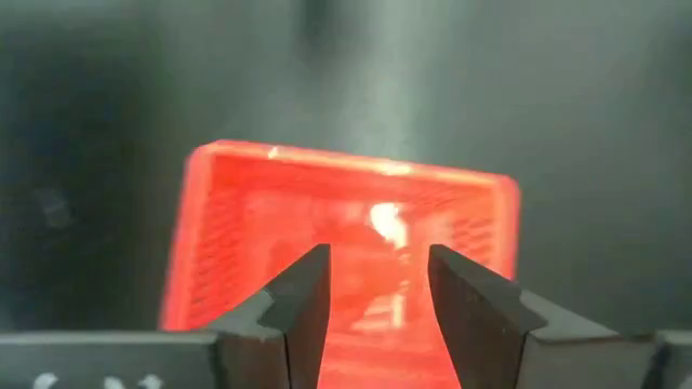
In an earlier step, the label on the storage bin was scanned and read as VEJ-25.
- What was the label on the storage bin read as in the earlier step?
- The label on the storage bin was read as VEJ-25.
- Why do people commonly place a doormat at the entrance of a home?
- People place a doormat there so that dirt and moisture can be wiped from shoes before entering.
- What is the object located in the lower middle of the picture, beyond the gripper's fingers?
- It is a red plastic basket with perforated sides.
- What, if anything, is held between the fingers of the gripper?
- The gripper is not holding anything, as its fingers are open with nothing gripped between them.
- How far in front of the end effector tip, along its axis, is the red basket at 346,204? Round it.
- About 12 centimetres
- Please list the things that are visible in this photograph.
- The photograph shows a red basket, a dark grey surface and the two dark fingers of a gripper.
